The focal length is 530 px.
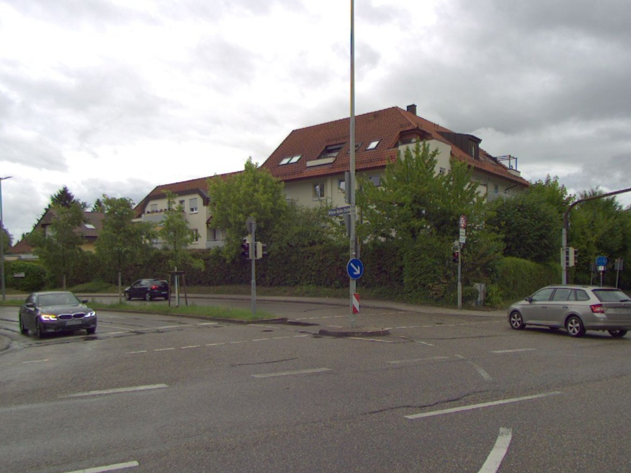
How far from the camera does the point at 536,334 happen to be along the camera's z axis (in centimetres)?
1459

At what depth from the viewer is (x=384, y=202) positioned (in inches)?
1251

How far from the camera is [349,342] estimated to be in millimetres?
12236

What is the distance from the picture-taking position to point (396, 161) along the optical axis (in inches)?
1222

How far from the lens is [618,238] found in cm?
5449

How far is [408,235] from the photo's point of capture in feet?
92.0

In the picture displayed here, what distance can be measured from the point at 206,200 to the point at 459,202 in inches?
758

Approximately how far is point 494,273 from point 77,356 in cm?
2311

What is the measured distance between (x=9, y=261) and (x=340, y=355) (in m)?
53.3

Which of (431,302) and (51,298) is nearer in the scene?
(51,298)

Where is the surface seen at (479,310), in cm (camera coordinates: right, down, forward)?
(733, 323, 2451)

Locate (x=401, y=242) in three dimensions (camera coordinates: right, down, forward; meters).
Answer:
(4.52, 0.33, 28.80)

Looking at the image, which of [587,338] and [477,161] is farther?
[477,161]

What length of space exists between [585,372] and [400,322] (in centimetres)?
869

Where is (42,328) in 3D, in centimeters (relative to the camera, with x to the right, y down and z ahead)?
(-869, 281, 1611)

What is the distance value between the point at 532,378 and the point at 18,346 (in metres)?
11.2

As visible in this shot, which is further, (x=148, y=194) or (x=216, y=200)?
(x=148, y=194)

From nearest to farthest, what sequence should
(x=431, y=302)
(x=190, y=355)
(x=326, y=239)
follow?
1. (x=190, y=355)
2. (x=431, y=302)
3. (x=326, y=239)

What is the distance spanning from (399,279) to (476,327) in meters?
12.6

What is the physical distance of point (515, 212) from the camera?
1467 inches

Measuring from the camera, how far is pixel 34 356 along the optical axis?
10.3 meters

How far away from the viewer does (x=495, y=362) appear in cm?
948

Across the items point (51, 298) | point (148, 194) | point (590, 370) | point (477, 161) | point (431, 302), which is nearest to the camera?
point (590, 370)
